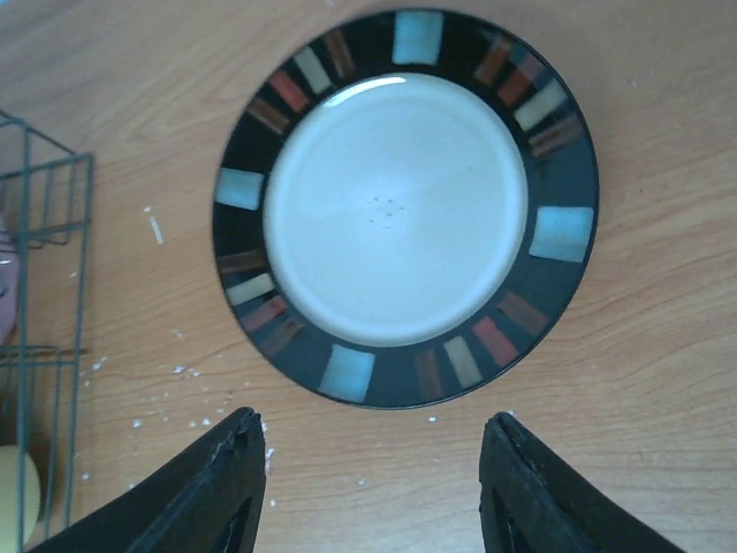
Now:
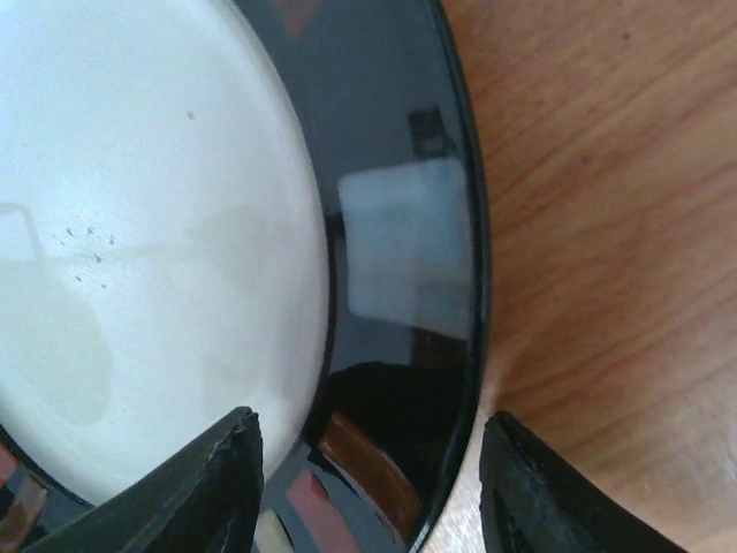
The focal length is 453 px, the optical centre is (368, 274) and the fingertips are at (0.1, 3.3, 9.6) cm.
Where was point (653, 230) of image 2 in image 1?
[639, 254]
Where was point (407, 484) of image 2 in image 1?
[542, 316]
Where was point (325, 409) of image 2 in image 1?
[503, 291]
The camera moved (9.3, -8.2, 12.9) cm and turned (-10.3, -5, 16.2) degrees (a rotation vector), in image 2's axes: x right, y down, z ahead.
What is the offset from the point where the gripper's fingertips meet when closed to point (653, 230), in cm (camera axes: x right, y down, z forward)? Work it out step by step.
Same point in image 1: (639, 254)
Lens distortion: small
With the camera's turn undone = (639, 254) rotated by (10.3, 5, -16.2) degrees = (678, 79)
Disparity in y = 79 - 230 = -151 px
Pixels from centre = 79 - 274 = -195 px
Depth = (focal length * move down - pixels from centre * move ahead) / disparity = (453 * (-8.2) - (-195) * 12.9) / (-151) = (-3714.6 - (-2515.5)) / (-151) = -1199.1 / (-151) = 7.9 cm
Right of the camera = (x - centre x) * depth / focal length = (653 - 368) * 7.9 / 453 = 5.0 cm
Down from the camera = (y - centre y) * depth / focal length = (230 - 274) * 7.9 / 453 = -0.8 cm
Offset = (right, down, depth) - fingertips = (5.0, -0.8, 7.9) - (0.1, 3.3, 9.6) = (4.9, -4.1, -1.7) cm
Between the fingers? no
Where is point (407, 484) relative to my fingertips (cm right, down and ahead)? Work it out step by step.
Same point in image 1: (542, 316)
Lens distortion: small
With the camera's turn undone = (542, 316) rotated by (10.3, 5, -16.2) degrees = (584, 177)
Disparity in y = 177 - 484 = -307 px
Pixels from centre = 177 - 274 = -97 px
Depth = (focal length * move down - pixels from centre * move ahead) / disparity = (453 * (-8.2) - (-97) * 12.9) / (-307) = (-3714.6 - (-1251.3)) / (-307) = -2463.3 / (-307) = 8.0 cm
Right of the camera = (x - centre x) * depth / focal length = (407 - 368) * 8.0 / 453 = 0.7 cm
Down from the camera = (y - centre y) * depth / focal length = (484 - 274) * 8.0 / 453 = 3.7 cm
Offset = (right, down, depth) - fingertips = (0.7, 3.7, 8.0) - (0.1, 3.3, 9.6) = (0.6, 0.4, -1.6) cm
Between the fingers? yes
